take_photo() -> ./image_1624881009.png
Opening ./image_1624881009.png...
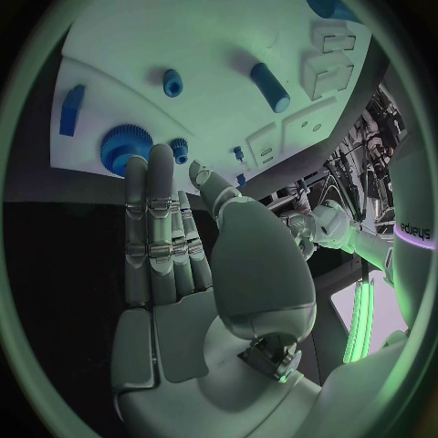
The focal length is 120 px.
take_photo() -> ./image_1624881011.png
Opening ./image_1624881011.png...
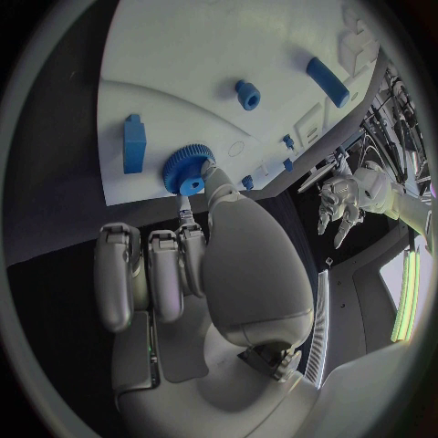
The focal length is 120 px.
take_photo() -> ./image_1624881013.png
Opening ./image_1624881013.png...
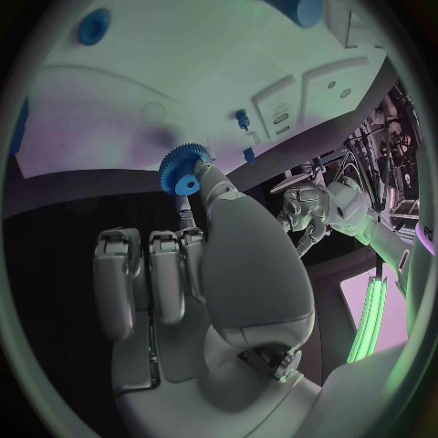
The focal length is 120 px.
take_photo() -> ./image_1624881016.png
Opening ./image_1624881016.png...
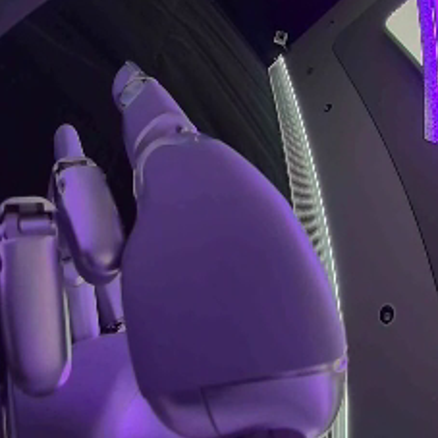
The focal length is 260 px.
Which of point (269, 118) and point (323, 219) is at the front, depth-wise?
point (323, 219)
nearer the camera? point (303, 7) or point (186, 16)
point (186, 16)
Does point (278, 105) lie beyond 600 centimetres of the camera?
no
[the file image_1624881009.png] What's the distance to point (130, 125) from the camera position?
9.1 centimetres
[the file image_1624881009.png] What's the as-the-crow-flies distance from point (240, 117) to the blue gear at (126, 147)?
13.5 centimetres
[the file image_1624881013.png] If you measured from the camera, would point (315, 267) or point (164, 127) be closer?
point (164, 127)
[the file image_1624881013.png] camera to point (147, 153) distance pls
14.0 centimetres
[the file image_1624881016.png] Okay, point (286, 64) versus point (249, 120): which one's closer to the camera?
point (249, 120)
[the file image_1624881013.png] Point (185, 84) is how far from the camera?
7.7 centimetres
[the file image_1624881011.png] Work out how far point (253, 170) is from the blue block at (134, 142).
21.4 centimetres
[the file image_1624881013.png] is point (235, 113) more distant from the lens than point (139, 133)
yes
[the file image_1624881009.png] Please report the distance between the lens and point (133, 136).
9.4 centimetres
